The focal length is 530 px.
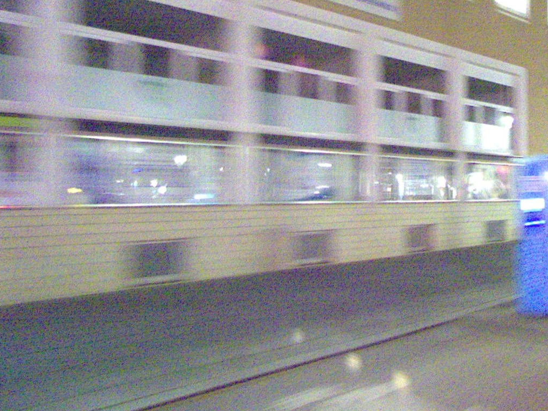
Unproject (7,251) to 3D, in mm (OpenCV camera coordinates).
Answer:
(-3255, 541, 6763)

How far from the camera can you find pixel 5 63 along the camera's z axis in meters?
6.86

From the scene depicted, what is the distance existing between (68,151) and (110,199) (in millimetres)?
850

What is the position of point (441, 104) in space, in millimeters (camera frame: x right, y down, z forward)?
(3975, -2295, 12374)

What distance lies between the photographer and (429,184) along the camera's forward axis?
11.6 metres

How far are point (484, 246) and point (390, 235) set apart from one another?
8.70ft

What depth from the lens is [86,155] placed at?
24.4 ft

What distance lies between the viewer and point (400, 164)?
1105 centimetres

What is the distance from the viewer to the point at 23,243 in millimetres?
6863

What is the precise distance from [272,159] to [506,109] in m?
7.69

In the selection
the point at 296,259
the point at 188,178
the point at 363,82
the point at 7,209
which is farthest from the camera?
the point at 363,82

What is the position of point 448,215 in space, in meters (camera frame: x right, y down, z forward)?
(3.94, 0.22, 11.85)

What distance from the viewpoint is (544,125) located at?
47.0 ft

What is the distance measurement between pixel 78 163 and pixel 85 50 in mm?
4531

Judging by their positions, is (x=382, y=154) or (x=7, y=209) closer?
(x=7, y=209)

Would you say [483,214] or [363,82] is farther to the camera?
[483,214]

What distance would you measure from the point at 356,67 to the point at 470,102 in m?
3.71

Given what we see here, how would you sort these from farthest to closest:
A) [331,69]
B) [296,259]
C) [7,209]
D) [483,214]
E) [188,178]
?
[483,214], [331,69], [296,259], [188,178], [7,209]

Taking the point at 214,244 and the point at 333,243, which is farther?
the point at 333,243

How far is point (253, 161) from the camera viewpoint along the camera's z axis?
347 inches

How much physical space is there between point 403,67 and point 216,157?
5997mm

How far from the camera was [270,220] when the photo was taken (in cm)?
903

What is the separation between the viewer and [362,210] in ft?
33.8
